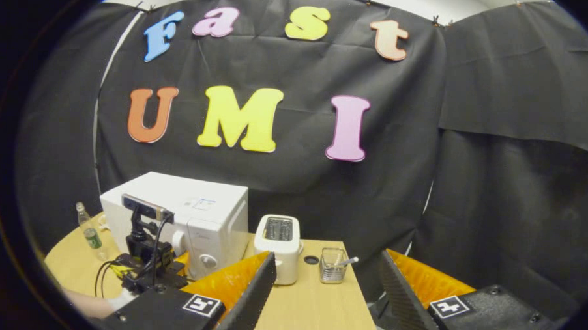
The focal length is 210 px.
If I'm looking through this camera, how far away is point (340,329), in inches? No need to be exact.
14 inches, roughly.

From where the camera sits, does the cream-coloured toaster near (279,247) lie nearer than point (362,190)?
Yes.

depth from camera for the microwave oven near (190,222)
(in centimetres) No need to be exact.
42 centimetres, roughly.

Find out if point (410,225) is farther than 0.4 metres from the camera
Yes.

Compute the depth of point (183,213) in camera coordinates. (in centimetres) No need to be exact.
46 centimetres or so.

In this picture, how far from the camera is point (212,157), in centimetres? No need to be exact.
Approximately 89 centimetres.

